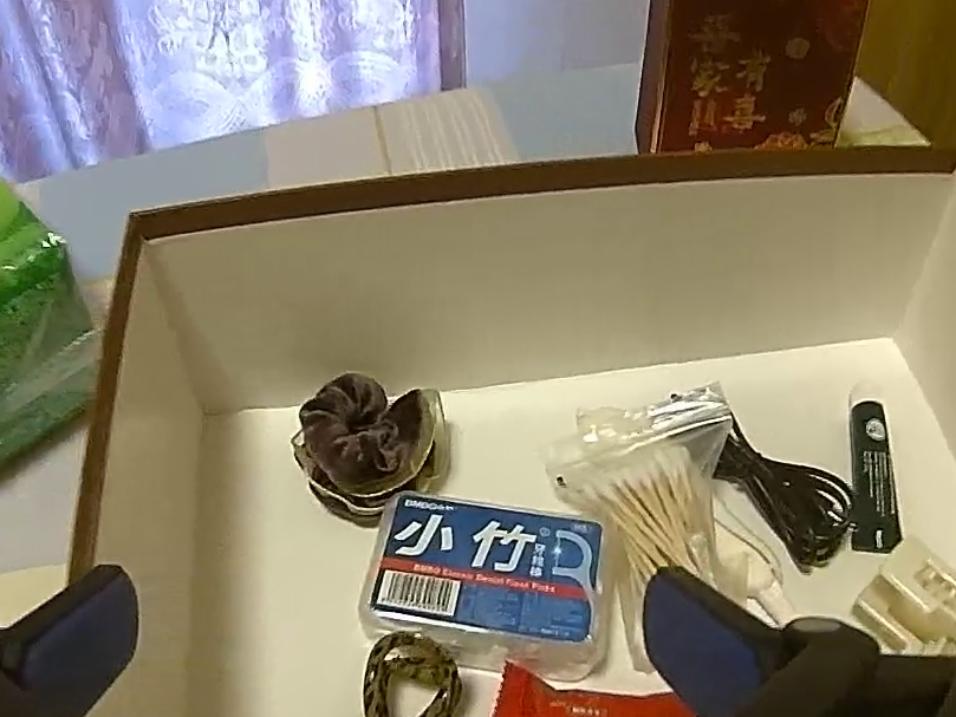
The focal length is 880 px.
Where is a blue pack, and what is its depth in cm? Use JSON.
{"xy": [501, 582], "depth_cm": 29.2}
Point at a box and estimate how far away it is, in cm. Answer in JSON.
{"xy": [928, 300], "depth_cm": 35.0}
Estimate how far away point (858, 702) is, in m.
0.08
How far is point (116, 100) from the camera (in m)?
1.39
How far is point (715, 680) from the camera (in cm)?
11.1
